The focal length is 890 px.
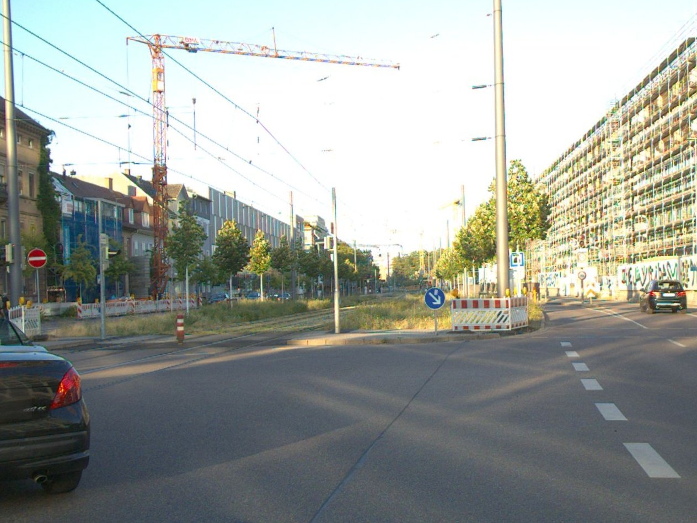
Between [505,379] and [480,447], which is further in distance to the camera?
[505,379]

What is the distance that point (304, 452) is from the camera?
326 inches

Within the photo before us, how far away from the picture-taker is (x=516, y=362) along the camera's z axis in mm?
17434

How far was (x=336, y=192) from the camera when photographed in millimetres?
29218

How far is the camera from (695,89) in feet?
233

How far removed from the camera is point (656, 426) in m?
9.27

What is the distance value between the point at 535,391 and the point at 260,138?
1889 centimetres

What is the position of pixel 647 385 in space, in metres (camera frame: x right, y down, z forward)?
(4.48, 1.78, 13.07)

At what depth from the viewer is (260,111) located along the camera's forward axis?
97.9 feet

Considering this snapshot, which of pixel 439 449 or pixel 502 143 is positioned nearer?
pixel 439 449

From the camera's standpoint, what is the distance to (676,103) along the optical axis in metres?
76.5

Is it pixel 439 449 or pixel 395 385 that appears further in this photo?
pixel 395 385

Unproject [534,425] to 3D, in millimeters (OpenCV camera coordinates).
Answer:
(2014, 1691, 9488)

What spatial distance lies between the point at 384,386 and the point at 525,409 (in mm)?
3280

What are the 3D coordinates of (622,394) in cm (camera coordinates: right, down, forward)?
(382, 177, 1219)

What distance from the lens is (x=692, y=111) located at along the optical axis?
229 ft

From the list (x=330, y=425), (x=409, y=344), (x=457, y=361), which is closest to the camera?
(x=330, y=425)

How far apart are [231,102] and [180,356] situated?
855 centimetres

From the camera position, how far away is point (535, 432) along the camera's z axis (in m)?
9.11

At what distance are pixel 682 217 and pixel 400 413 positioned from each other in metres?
68.4

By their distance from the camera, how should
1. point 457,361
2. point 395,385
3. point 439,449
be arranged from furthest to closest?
point 457,361 > point 395,385 > point 439,449

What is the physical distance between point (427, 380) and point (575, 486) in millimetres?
7696

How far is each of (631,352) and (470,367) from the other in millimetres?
4682
